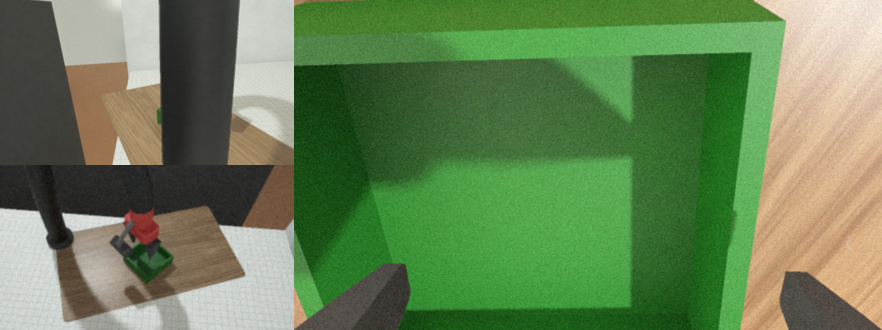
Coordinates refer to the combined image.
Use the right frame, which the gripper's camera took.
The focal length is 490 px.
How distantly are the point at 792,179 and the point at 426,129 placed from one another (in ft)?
0.374

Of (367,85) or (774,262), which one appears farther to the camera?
(774,262)

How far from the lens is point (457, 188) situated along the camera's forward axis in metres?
0.157

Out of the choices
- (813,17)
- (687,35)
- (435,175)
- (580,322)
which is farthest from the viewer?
(580,322)

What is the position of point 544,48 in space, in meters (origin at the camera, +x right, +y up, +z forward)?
(-0.008, 0.023, 0.096)

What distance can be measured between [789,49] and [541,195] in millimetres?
84

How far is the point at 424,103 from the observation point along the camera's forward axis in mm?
143

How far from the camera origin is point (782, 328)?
0.612 ft

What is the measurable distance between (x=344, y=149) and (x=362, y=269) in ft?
0.122

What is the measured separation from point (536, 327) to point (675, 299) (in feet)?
0.167

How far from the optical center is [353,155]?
0.482ft

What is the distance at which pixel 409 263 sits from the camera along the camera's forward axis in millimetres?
171

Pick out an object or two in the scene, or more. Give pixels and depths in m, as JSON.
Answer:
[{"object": "tray", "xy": [533, 157], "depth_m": 0.151}]

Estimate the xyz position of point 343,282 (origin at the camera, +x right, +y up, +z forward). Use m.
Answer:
(-0.069, -0.033, 0.140)

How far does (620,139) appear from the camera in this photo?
0.148m

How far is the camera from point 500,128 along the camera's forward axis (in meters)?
0.147

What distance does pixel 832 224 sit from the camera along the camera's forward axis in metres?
0.164

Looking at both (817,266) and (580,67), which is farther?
(817,266)
